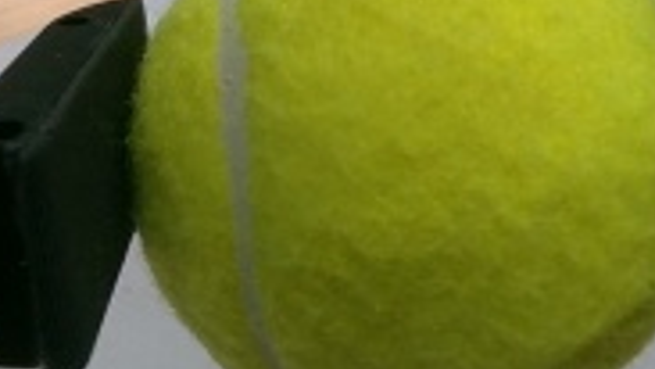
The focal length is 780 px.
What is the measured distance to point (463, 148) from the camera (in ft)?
0.249

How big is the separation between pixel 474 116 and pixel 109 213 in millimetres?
45

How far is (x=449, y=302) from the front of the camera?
8.0 cm

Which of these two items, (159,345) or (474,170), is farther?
(159,345)

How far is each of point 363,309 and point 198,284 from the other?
0.021 metres

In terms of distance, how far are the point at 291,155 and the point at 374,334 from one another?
0.067 ft

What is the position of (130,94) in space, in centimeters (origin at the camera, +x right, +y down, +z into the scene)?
(-2.5, -1.2, 9.9)

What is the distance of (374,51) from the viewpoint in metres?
0.077

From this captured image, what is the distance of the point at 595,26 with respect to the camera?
7.9cm

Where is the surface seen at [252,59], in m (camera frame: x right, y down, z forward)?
(-0.008, -0.013, 0.082)

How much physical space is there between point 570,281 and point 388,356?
21 mm

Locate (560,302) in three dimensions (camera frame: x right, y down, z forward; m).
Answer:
(0.024, 0.012, 0.080)

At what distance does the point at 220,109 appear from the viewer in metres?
0.084

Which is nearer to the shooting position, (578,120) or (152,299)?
(578,120)

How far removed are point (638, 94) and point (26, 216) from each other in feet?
0.207

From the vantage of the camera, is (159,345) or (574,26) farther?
(159,345)

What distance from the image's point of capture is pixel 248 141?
82 mm

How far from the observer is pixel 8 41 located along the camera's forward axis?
0.347 meters

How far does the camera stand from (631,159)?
0.260 ft

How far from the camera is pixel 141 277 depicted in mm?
285
